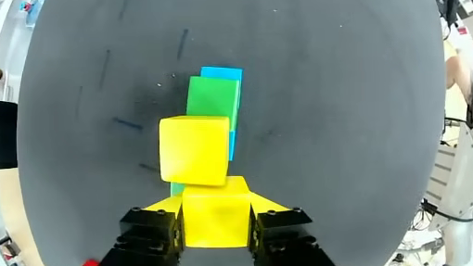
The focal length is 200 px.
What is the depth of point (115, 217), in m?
0.19
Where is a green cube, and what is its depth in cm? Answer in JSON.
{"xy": [215, 98], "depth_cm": 11.4}
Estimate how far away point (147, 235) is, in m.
0.07
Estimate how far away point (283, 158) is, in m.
0.17
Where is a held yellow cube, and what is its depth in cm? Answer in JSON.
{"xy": [215, 220], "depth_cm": 8.4}
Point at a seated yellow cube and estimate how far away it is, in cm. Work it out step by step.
Location: (193, 150)
Endpoints: (159, 151), (228, 151)
Apparent size = 228 − 159 = 69 px
Physical size ≈ 3.2 cm
Depth = focal length × physical size / apparent size = 200 × 3.2 / 69 = 9.3 cm
